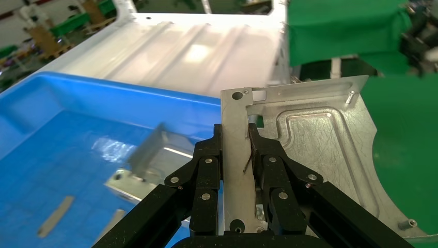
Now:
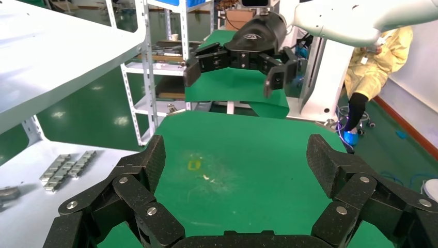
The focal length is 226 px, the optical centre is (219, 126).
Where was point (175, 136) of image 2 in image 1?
hidden
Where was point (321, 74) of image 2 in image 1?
out of view
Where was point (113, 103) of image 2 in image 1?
hidden
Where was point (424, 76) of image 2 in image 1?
out of view
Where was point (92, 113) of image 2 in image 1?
hidden
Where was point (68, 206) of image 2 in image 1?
on the gripper
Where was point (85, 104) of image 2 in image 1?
hidden
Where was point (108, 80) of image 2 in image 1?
hidden
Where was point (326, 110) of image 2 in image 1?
out of view
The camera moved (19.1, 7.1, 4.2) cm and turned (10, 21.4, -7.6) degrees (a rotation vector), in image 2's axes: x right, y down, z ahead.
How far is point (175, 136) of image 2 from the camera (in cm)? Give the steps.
In image 1: hidden, so can't triangulate
Depth: about 70.3 cm
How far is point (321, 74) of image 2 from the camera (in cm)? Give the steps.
In image 1: out of view, so can't triangulate
Depth: about 171.6 cm
